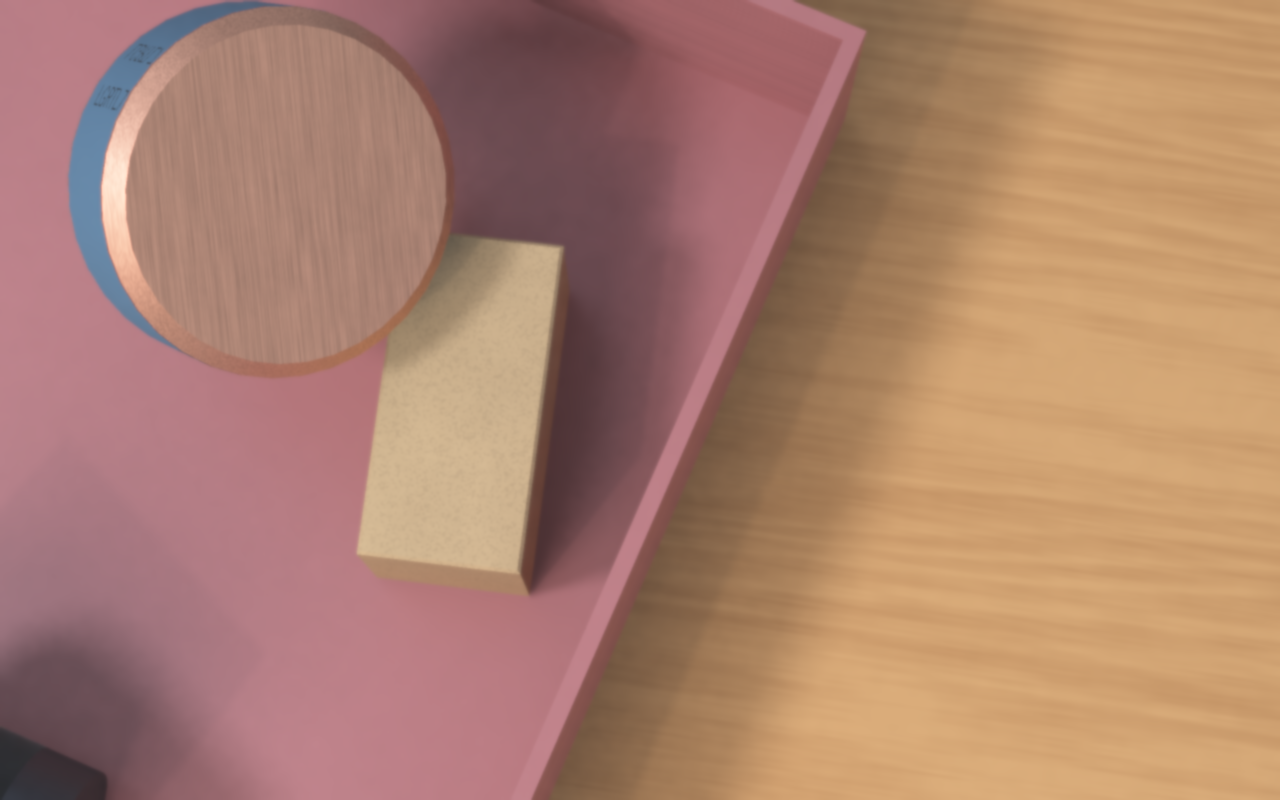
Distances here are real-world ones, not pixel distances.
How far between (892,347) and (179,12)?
0.685 ft

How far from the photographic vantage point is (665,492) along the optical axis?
0.640 metres

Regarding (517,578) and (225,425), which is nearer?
(517,578)

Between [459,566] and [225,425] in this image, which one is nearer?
[459,566]

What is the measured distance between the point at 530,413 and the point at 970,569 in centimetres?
12.7

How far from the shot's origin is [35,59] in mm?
733

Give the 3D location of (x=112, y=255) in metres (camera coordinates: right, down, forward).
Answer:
(-0.117, -0.032, 0.612)

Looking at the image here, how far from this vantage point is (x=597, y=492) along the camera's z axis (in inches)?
28.00

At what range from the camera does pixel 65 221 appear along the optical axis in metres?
0.725

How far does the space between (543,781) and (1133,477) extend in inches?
7.05

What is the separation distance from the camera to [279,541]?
0.709m

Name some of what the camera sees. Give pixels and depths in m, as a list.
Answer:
- can [261, 187]: 0.622 m

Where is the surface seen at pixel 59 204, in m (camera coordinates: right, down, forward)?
(-0.152, -0.051, 0.726)

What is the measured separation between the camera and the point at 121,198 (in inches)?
23.93

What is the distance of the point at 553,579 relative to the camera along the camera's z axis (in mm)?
707

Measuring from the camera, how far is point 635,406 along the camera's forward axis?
2.346ft

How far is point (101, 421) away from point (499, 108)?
132 mm
